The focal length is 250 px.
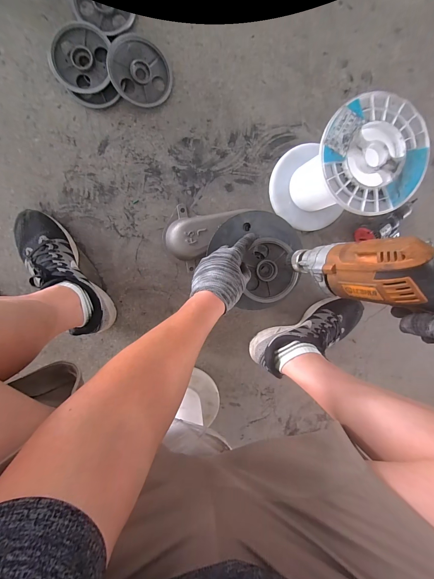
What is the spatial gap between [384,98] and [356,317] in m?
0.434

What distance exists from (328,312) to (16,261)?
729 millimetres

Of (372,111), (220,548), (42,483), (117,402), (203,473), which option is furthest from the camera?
(372,111)

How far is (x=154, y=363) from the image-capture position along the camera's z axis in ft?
0.820

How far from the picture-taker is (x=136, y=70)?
51.5 cm

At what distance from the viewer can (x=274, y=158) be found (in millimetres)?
589

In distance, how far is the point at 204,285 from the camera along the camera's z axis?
40.9 centimetres

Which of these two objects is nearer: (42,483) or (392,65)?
(42,483)

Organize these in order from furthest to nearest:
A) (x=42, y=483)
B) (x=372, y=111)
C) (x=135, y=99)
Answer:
(x=135, y=99) > (x=372, y=111) > (x=42, y=483)

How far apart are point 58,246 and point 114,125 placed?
0.937 ft

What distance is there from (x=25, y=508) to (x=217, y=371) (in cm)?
53.3

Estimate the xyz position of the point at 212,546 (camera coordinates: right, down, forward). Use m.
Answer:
(-0.004, 0.245, 0.242)

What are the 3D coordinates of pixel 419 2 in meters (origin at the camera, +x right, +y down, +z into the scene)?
(0.458, -0.649, 0.573)

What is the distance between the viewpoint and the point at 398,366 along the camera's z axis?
71.6 centimetres

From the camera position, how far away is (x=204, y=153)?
572 millimetres

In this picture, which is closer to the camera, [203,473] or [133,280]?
[203,473]

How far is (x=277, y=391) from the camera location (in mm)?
682

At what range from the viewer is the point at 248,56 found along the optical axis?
0.548 m

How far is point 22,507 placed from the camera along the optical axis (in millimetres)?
145

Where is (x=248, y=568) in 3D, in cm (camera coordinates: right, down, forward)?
(2.6, 22.6, 20.6)

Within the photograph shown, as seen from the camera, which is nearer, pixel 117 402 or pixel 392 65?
pixel 117 402

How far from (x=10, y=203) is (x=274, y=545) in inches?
29.01

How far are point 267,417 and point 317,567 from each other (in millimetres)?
456
